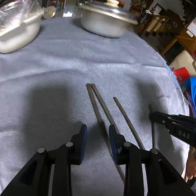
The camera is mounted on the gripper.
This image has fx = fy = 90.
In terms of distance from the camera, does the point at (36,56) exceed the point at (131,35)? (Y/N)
N

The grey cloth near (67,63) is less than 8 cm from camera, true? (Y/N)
N

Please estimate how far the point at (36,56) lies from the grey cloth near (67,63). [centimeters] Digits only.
8.5

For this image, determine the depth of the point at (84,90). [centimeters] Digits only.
16.4

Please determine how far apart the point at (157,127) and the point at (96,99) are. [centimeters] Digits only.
15.7

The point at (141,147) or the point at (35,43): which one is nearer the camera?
point at (141,147)

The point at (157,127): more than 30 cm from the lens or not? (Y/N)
N

